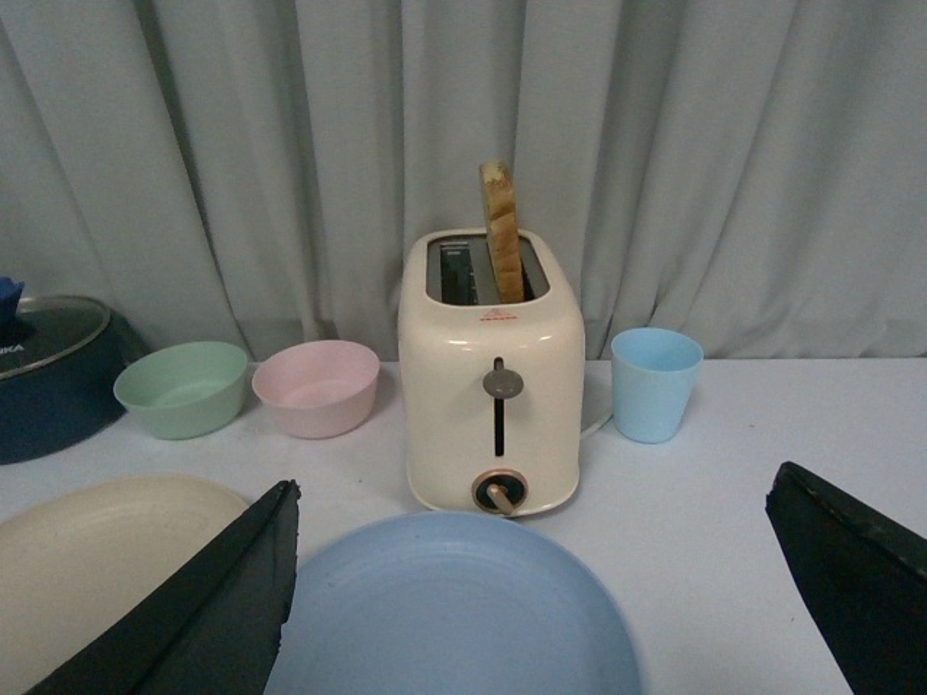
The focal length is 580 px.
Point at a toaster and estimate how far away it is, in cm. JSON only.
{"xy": [490, 369], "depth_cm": 36.1}
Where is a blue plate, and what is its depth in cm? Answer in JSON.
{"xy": [429, 601], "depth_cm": 36.8}
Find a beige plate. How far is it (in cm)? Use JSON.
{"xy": [81, 556], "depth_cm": 40.2}
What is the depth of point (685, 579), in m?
0.387
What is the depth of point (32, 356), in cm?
48.2
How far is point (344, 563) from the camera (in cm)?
38.2
